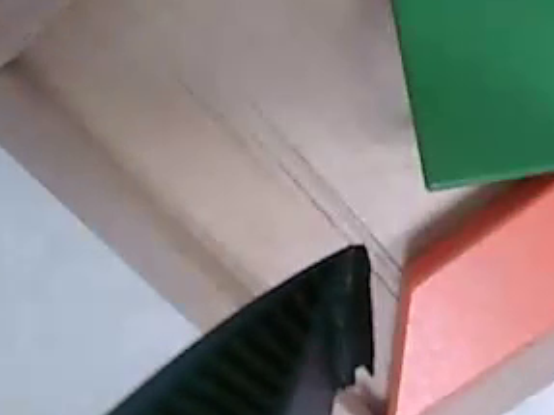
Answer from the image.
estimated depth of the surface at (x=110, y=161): 15.6 cm
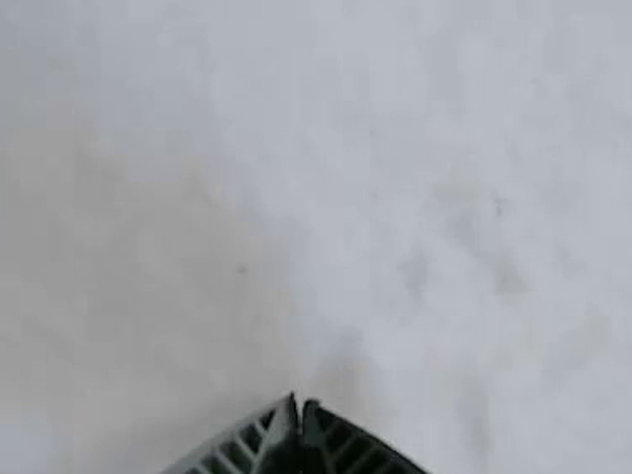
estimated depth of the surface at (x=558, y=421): 12.2 cm
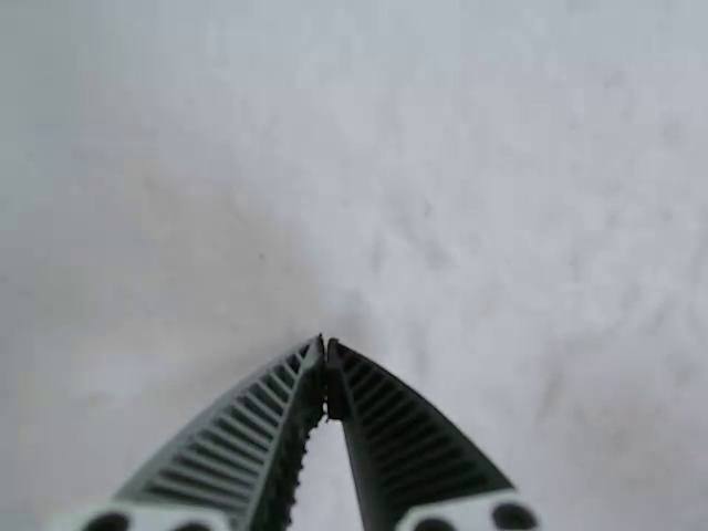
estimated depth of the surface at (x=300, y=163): 11.7 cm
